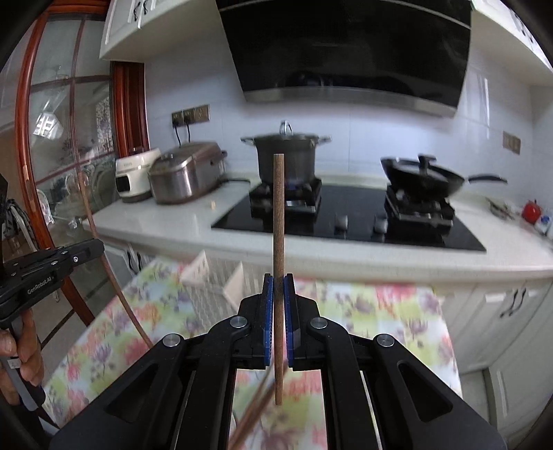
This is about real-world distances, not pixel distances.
Q1. For the log: distance between the spot at pixel (94, 203) and the spot at pixel (150, 178)? No need to be exact.
A1. 91 centimeters

Q2. For the log: distance between the spot at pixel (308, 261) and the spot at pixel (352, 62)? No need to be exact.
A2. 70 centimeters

Q3. For the log: distance between the spot at pixel (379, 129) and the spot at pixel (429, 111)? No need to be exact.
A3. 25 centimeters

Q4. What's the z-distance of the spot at pixel (429, 111) from the camera? No need to be exact.
A4. 61 centimeters

Q5. Relative to the camera, is the spot at pixel (352, 62) farther off than the spot at pixel (375, 257)? Reply YES or NO.
A5. YES

